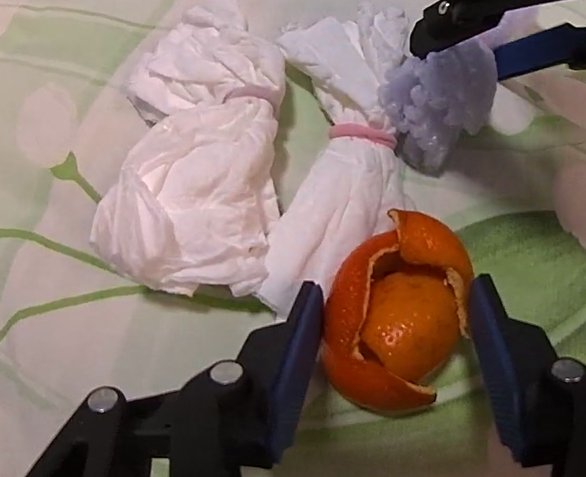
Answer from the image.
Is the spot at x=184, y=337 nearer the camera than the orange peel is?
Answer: No
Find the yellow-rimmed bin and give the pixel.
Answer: I can't see the yellow-rimmed bin here.
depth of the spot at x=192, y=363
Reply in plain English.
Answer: Estimated at 13.8 centimeters.
